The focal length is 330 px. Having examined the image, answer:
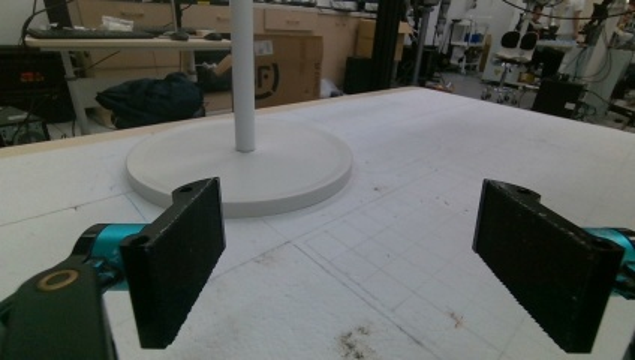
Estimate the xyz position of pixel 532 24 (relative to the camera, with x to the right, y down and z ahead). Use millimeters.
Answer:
(2173, -1572, 3262)

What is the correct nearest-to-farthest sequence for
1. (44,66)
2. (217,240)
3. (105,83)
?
(217,240)
(105,83)
(44,66)

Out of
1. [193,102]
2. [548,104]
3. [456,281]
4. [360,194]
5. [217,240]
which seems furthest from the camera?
[548,104]

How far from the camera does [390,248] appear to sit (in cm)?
21.4

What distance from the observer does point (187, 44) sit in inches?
54.41

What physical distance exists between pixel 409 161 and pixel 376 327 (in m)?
0.226

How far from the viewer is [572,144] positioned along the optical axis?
44.4 centimetres

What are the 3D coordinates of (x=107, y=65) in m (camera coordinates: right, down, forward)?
(-1.193, -0.651, 1.827)

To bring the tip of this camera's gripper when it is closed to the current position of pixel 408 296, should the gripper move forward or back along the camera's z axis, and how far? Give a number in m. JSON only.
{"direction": "forward", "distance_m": 0.064}

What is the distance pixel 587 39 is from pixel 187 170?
3.760 m

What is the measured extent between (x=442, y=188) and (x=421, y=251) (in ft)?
0.340

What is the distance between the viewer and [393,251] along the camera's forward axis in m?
0.211

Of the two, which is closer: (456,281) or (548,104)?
(456,281)

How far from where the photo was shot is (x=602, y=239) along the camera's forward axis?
0.217ft

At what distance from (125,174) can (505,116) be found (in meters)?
0.584

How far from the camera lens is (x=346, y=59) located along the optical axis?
3063 millimetres

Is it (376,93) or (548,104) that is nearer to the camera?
(376,93)

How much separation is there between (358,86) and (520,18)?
1927 millimetres

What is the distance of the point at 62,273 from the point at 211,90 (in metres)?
2.187

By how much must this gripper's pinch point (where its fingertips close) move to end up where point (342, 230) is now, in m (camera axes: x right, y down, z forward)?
(0.008, 0.028, 0.116)

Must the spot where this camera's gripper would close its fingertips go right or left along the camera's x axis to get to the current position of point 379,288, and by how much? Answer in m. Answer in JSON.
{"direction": "right", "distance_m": 0.025}

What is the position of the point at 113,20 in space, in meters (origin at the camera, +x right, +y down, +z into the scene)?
(-0.952, -0.743, 1.499)

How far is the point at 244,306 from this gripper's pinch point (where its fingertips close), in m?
0.089

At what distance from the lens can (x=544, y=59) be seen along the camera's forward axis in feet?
10.637

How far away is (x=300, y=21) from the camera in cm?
256.3

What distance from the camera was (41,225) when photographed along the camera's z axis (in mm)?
212

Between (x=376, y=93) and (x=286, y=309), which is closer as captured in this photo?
(x=286, y=309)
